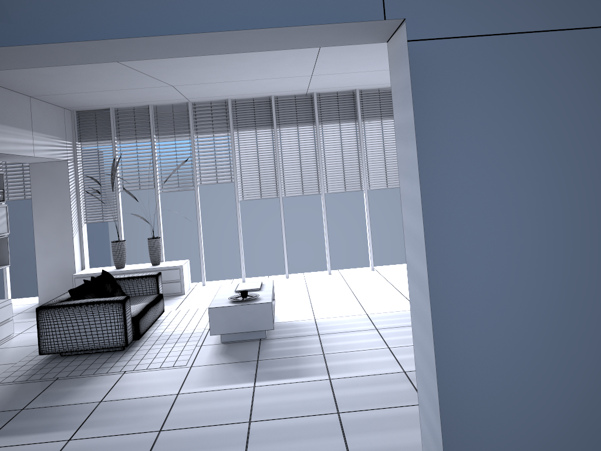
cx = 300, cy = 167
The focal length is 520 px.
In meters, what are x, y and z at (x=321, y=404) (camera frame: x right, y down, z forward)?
(0.15, 1.68, 3.67)

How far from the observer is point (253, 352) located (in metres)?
4.94

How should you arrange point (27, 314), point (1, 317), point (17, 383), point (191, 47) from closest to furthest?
point (191, 47) → point (17, 383) → point (1, 317) → point (27, 314)

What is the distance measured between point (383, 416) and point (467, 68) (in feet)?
7.67

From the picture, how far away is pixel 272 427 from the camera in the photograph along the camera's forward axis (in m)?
3.40

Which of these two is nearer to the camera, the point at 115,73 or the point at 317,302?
the point at 115,73

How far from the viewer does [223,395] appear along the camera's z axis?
3983 millimetres

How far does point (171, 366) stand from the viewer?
186 inches

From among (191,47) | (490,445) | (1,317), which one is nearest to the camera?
(191,47)

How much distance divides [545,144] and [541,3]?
0.68 m

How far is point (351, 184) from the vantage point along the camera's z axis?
28.8 ft

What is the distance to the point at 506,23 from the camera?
8.17ft

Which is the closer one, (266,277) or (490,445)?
(490,445)

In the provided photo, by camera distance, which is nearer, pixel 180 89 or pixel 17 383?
pixel 17 383

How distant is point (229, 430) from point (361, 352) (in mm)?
1657

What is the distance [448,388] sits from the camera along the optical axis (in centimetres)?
243

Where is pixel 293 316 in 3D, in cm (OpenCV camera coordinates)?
(-9, 176, 615)

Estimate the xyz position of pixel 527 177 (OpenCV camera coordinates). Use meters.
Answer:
(1.08, 0.05, 2.47)

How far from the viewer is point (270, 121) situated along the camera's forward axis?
875cm

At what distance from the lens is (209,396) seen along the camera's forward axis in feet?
13.1

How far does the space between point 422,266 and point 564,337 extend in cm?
90

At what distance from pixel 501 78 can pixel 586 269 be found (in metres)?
1.00

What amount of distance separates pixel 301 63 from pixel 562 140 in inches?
171
